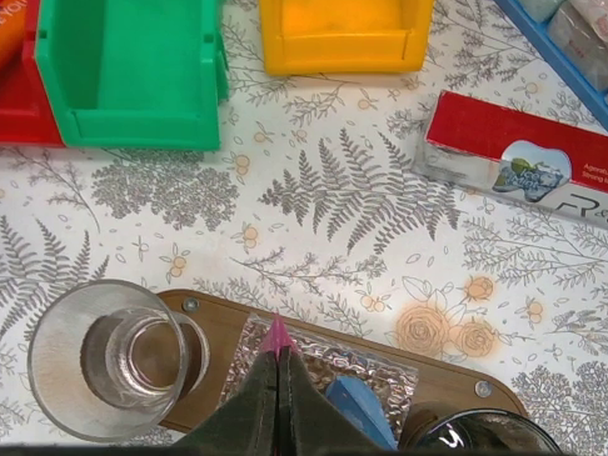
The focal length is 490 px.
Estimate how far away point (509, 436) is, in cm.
26.6
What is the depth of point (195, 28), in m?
0.405
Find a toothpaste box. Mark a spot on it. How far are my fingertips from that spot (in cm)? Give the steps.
Where the fingertips would meet: pixel (279, 365), depth ~ 14.9 cm
Toothpaste box: pixel (607, 183), depth ~ 33.3 cm
Forward = object depth - fingertip depth = 33.3 - 14.9 = 18.4 cm
Right of the fingertips ~ 22.3 cm
Down from the fingertips ~ -10.1 cm
Distance = sqrt(forward**2 + right**2 + down**2) = sqrt(18.4**2 + 22.3**2 + (-10.1)**2) = 30.6 cm
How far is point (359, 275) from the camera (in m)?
0.383
